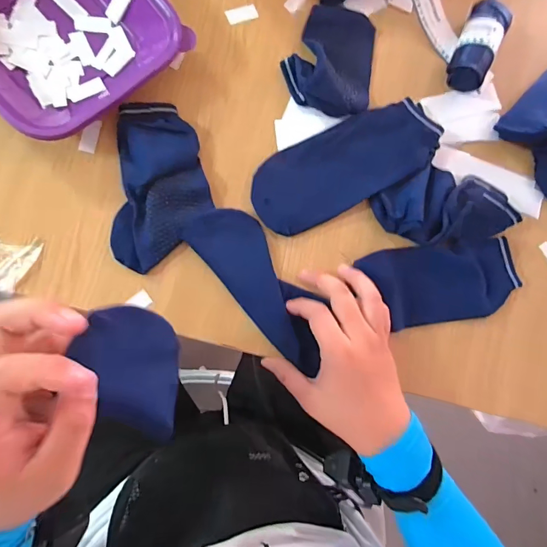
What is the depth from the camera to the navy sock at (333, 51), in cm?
44.1
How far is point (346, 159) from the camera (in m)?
0.421
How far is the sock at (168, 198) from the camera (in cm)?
39.9
